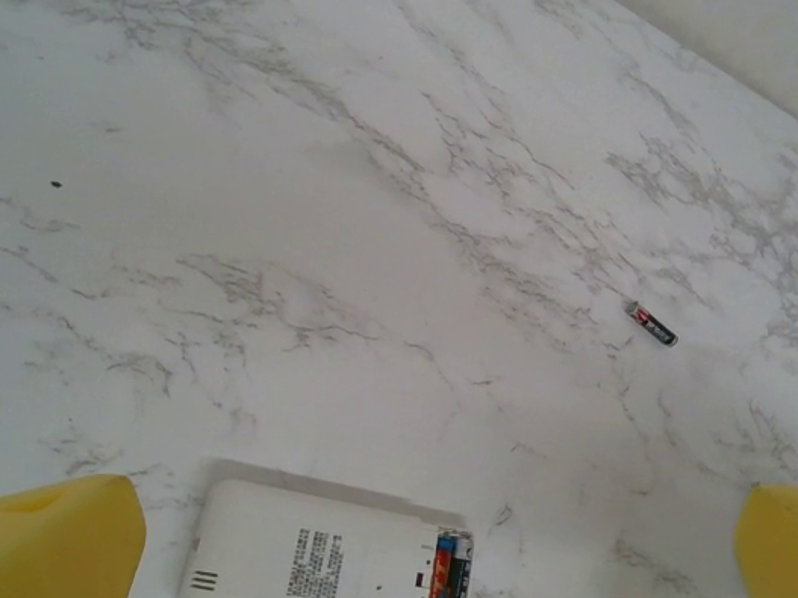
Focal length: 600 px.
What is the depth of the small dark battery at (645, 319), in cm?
41.6
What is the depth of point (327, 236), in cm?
30.4
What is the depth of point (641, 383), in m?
0.392
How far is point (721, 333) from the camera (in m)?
0.452
